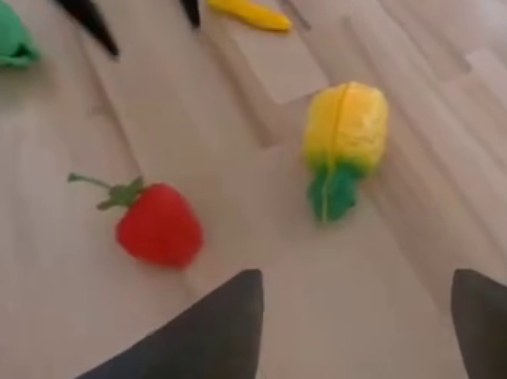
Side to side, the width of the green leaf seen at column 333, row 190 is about 2.5 centimetres.
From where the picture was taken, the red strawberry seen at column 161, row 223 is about 24.4 centimetres away.
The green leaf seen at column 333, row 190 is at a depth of 26.3 centimetres.
